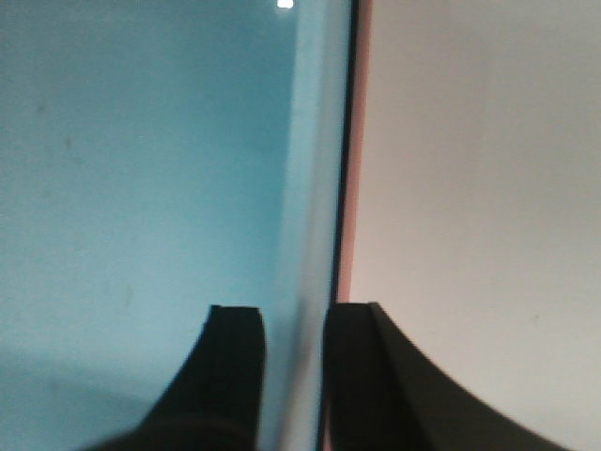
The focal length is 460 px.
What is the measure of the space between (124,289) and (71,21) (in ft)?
0.448

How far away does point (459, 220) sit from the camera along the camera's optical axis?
0.240m

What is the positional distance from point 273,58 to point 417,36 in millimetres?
71

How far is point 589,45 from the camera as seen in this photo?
21.6cm

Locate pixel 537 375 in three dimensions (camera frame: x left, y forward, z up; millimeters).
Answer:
(-123, 243, -86)

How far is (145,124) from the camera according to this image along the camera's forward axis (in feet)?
0.757

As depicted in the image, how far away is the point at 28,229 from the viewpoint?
0.233 metres

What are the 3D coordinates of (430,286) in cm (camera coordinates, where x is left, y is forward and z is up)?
(-6.9, 24.8, -4.1)

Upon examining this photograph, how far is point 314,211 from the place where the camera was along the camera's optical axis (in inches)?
5.78

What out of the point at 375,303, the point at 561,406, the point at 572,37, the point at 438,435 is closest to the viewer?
the point at 438,435

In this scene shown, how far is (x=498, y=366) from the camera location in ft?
0.809

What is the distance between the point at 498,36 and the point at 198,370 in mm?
211

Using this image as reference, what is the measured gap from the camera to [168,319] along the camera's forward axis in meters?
0.231

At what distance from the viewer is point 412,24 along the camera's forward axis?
0.749 ft

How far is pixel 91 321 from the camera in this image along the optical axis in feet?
0.766

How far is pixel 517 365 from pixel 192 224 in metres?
0.183

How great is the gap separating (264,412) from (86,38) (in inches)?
8.12

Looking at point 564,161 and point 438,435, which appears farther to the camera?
point 564,161

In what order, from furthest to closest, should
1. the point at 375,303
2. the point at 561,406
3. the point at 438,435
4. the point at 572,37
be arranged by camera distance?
1. the point at 561,406
2. the point at 572,37
3. the point at 375,303
4. the point at 438,435

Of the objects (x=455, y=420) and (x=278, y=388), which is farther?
(x=278, y=388)

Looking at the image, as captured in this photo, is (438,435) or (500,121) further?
(500,121)

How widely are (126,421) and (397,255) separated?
0.165 m

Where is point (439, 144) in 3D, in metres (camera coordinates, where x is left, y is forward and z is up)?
(-0.070, 0.236, 0.033)
